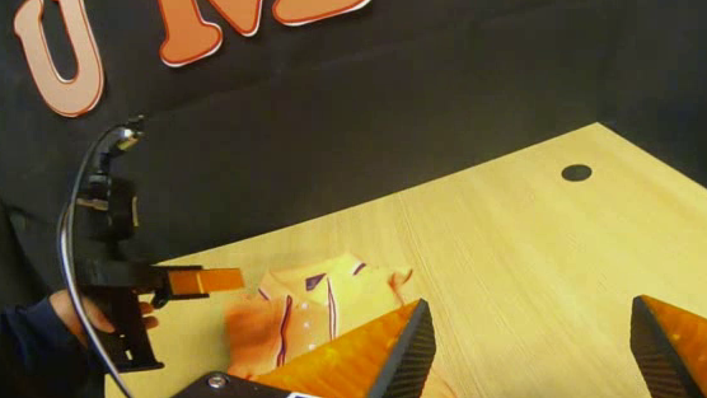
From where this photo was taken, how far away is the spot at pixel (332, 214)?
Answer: 80 cm.
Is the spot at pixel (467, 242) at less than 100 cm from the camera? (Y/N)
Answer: Y.
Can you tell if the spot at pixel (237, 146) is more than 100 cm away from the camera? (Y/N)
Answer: N.
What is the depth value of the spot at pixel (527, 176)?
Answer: 68 cm.
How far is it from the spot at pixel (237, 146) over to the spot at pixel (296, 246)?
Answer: 22 cm.
